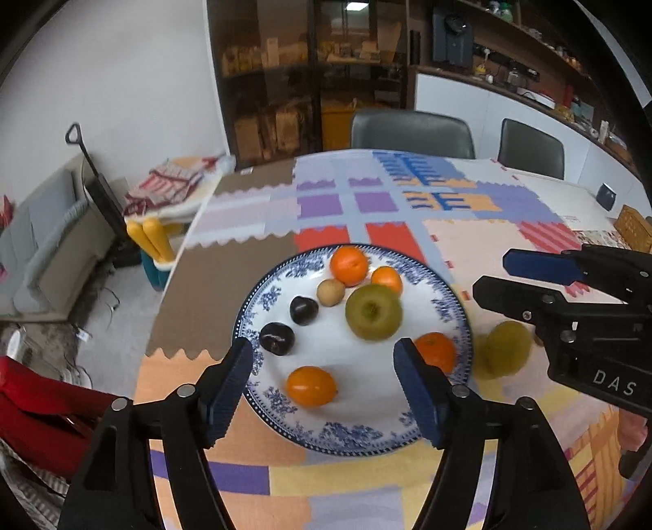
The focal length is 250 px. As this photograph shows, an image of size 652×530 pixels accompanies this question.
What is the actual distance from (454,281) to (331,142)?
996 mm

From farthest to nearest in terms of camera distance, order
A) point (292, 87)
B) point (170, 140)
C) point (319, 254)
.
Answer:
point (170, 140) → point (292, 87) → point (319, 254)

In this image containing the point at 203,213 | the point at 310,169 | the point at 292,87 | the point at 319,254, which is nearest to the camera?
the point at 319,254

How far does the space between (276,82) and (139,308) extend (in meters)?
1.41

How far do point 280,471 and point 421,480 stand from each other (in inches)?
4.18

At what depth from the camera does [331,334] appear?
22.3 cm

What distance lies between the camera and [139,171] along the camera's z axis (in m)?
1.23

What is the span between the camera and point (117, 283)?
132.3 cm

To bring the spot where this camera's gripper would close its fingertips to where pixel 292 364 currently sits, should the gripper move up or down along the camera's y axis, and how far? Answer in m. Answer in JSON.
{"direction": "down", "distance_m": 0.039}

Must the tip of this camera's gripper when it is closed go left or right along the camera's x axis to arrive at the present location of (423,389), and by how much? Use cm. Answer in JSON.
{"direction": "right", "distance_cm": 3.6}

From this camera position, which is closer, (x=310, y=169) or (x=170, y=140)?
(x=310, y=169)

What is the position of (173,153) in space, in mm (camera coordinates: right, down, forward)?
(-928, -770, 1210)

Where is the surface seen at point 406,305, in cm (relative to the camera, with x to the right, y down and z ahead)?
(8.2, 2.8, 23.8)

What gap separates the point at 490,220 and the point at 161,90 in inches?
64.76

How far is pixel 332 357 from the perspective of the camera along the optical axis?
208 mm

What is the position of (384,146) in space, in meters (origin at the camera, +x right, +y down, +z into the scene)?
(0.151, -0.320, 0.544)

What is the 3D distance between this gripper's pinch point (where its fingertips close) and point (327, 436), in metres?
0.08

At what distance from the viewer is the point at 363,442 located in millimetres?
148

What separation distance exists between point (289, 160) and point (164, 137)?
47.87 inches

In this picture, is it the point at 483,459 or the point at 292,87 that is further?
the point at 292,87

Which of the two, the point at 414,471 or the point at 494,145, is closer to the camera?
the point at 414,471

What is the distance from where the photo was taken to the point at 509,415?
0.193 ft

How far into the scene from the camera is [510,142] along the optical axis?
0.61 m

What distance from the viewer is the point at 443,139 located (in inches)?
21.23

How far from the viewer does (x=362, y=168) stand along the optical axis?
47.2cm

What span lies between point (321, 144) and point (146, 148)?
1128mm

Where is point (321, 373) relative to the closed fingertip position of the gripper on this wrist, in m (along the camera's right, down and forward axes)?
(-0.001, 0.035, 0.043)
